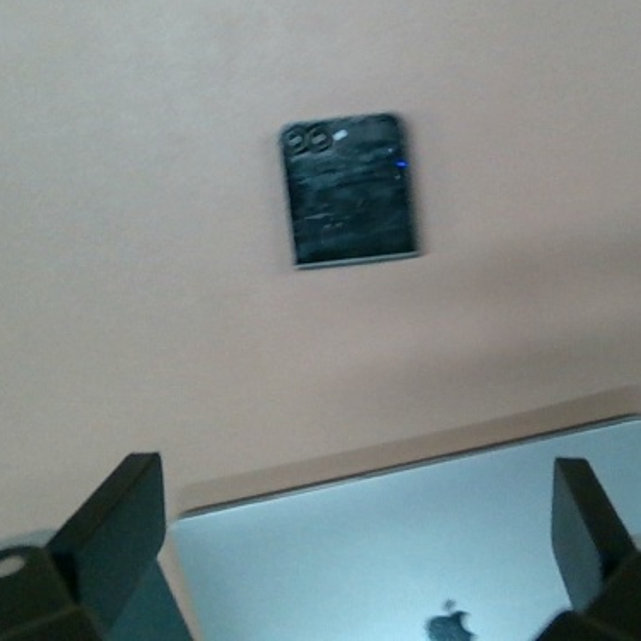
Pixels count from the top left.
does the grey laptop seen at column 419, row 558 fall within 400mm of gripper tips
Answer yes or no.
yes
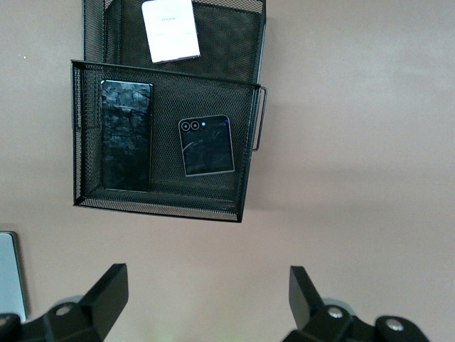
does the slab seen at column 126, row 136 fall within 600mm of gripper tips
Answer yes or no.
yes
